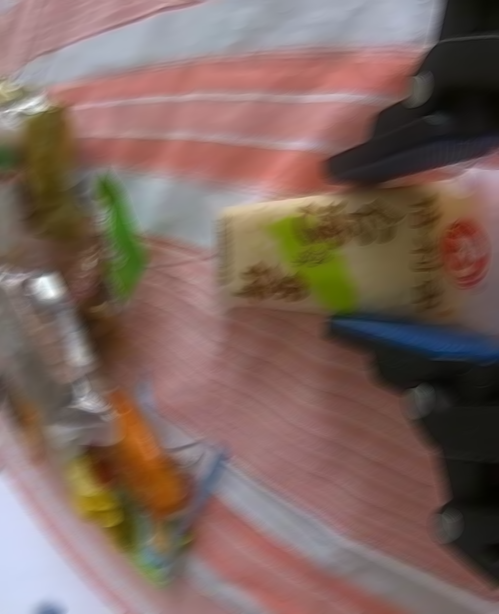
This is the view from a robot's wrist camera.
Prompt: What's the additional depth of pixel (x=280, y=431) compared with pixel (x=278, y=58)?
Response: 1.0 inches

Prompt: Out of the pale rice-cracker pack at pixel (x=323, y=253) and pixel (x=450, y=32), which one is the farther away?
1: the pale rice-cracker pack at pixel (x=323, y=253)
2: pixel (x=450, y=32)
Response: 1

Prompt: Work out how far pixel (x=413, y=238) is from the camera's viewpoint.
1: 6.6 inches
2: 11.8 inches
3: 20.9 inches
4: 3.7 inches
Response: 4

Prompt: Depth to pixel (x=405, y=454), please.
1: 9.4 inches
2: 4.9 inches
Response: 2

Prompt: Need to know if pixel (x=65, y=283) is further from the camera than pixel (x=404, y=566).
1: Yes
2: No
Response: 1

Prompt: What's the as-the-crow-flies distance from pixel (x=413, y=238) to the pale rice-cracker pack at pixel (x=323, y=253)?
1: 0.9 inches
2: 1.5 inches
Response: 1

